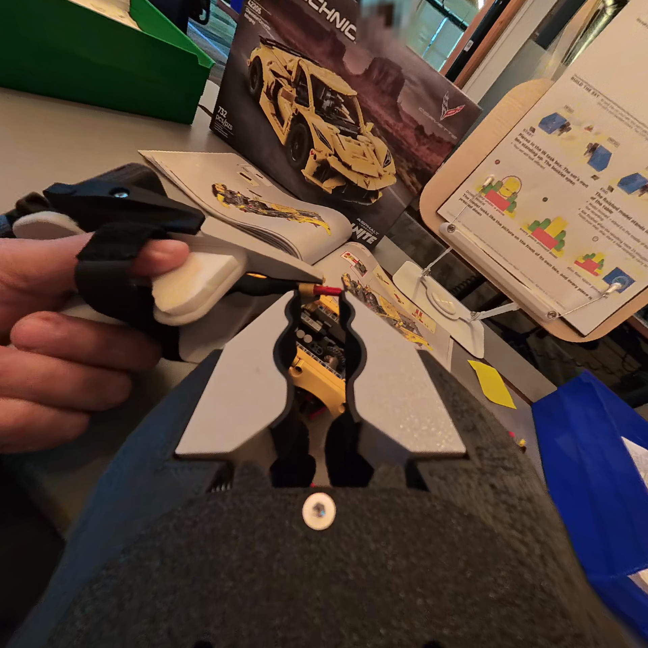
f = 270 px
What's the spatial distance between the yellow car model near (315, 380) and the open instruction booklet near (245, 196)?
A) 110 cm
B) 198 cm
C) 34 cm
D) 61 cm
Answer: C
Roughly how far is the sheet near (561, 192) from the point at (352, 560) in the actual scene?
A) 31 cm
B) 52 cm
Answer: B
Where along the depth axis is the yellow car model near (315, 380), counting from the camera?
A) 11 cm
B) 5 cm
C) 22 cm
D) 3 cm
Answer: C
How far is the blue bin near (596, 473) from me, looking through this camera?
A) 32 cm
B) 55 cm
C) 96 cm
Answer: A
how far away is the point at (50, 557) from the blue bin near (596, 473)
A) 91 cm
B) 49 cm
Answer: B
